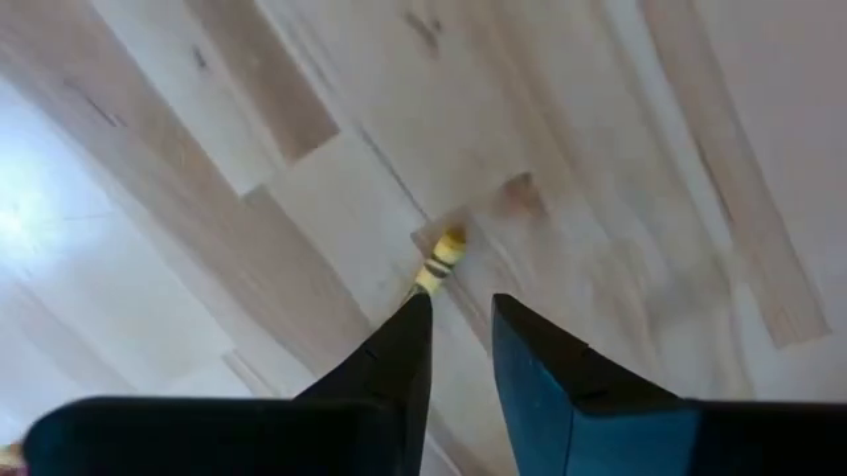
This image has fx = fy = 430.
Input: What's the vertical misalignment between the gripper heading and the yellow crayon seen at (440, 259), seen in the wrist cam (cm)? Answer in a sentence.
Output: Nudge it 0.1 centimetres up.
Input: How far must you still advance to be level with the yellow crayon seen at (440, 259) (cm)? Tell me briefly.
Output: Approximately 3.5 centimetres.
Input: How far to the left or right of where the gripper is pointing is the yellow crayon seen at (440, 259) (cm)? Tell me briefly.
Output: Should be 0.6 centimetres to the left.
